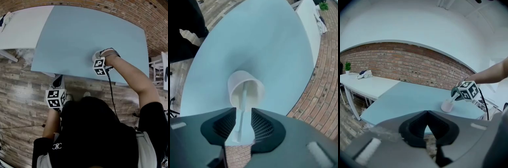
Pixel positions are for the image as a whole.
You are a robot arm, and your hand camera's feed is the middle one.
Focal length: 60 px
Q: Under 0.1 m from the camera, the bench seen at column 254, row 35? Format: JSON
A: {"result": false}
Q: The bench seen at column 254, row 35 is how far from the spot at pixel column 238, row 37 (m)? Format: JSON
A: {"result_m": 0.056}
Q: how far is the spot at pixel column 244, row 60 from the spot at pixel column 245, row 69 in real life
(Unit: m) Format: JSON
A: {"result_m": 0.030}
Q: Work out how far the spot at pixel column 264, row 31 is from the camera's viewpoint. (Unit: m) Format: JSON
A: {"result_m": 0.165}
